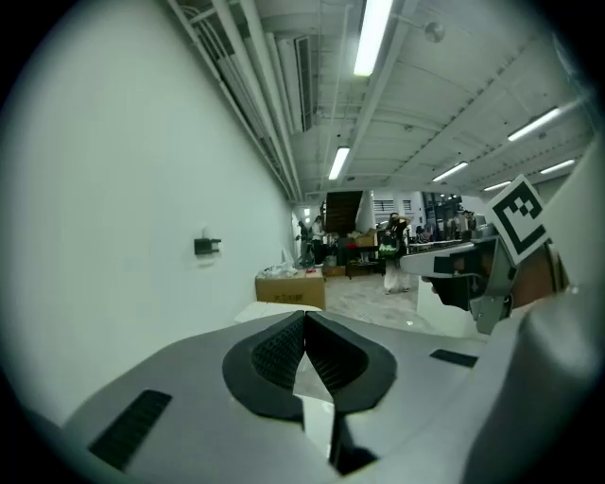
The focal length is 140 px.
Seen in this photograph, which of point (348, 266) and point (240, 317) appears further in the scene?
point (348, 266)

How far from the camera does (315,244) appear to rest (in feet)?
13.701

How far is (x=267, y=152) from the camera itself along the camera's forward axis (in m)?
2.138

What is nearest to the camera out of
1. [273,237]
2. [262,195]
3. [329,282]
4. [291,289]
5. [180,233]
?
[180,233]

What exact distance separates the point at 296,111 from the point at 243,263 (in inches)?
74.44

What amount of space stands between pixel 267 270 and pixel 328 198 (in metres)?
3.252

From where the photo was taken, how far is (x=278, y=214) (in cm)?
304.7

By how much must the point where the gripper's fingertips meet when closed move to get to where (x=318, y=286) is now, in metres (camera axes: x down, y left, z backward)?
(0.463, -0.145, -1.461)

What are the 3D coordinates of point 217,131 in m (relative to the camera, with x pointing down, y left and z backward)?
(-0.963, 0.760, -0.954)

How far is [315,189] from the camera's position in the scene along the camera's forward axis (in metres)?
4.089

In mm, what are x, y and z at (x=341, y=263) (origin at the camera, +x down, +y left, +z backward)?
(625, -1060, -3981)

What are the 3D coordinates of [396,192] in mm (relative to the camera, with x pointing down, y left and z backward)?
(-1553, -2899, -3927)

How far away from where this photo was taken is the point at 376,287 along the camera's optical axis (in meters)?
2.665

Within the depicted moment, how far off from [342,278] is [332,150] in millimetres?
3038

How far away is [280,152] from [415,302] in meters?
3.149

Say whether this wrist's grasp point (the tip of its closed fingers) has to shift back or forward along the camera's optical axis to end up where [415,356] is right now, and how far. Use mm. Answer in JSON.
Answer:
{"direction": "back", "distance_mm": 69}

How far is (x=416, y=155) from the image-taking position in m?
2.461

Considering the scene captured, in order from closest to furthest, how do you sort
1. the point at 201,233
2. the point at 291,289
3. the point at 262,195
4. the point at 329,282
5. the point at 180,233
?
the point at 180,233 → the point at 201,233 → the point at 291,289 → the point at 262,195 → the point at 329,282

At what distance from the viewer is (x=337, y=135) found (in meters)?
2.135

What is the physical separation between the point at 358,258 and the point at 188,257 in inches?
152.00

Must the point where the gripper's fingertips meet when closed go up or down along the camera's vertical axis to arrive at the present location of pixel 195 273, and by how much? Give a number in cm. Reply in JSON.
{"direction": "down", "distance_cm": 14.7}

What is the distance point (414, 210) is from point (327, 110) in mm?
4368

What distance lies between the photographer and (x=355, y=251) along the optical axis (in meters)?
3.830

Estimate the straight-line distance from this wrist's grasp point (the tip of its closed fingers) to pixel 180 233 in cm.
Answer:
90.5

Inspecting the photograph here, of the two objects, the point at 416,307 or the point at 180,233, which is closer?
the point at 180,233

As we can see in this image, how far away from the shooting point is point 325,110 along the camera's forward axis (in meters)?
1.582

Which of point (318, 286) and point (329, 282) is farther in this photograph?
point (329, 282)
